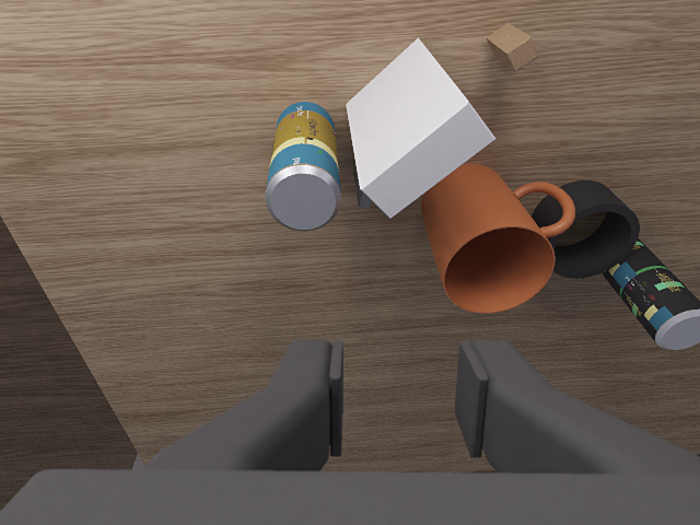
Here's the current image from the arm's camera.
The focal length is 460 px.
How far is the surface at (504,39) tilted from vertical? 0 degrees
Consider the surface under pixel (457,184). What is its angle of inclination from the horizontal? 88 degrees
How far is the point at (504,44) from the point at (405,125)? 0.130 m
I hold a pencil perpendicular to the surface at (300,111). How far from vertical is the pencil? 90 degrees
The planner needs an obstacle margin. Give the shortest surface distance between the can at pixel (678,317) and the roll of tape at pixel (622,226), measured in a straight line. 0.006 m
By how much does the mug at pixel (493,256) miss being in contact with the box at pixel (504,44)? 0.099 m
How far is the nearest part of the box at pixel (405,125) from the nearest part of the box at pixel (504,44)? 0.043 m
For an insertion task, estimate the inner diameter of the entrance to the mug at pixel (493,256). 0.093 m
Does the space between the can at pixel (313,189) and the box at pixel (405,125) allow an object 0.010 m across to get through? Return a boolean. true
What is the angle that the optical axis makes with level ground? 52 degrees
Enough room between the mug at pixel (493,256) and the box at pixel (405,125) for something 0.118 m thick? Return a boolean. false
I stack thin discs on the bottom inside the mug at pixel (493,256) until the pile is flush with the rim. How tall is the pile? 0.114 m
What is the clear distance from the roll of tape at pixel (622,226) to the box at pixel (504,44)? 0.161 m
